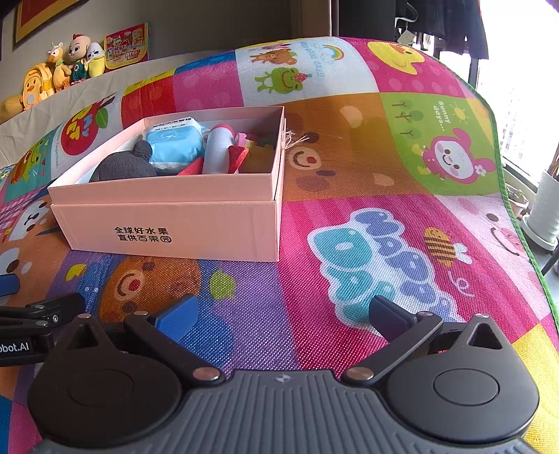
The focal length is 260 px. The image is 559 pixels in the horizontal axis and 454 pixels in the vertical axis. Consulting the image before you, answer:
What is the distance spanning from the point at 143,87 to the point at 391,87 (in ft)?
1.284

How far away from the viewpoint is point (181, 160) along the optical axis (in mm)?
236

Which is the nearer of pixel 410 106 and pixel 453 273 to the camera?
pixel 453 273

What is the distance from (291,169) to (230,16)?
1.033m

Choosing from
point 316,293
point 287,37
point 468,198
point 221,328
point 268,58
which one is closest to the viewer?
point 221,328

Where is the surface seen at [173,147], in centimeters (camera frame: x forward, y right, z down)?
(23.2, -10.9, -8.9)

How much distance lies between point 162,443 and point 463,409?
0.206 ft

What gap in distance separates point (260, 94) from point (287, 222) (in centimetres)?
21.1

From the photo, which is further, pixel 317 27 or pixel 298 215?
pixel 317 27

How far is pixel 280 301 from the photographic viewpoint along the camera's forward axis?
0.539 feet

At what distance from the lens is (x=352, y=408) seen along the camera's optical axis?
4.6 centimetres

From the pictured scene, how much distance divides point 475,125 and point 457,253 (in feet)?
1.006

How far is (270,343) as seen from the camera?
141 millimetres

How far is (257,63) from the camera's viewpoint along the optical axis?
1.057 feet

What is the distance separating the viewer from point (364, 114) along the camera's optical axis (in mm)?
330

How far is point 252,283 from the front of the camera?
0.576 ft

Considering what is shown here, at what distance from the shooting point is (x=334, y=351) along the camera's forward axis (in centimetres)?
13.7

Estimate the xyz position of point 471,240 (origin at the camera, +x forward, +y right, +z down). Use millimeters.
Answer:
(217, 193, 3)

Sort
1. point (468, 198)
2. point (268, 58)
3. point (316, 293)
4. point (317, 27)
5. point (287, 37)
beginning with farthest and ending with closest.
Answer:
point (287, 37)
point (317, 27)
point (268, 58)
point (468, 198)
point (316, 293)

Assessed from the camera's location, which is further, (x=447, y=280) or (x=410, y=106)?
(x=410, y=106)

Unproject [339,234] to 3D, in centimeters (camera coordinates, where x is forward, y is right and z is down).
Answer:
(21.9, 4.8, -0.3)

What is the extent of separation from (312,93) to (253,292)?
0.291 m

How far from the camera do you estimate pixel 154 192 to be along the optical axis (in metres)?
0.139
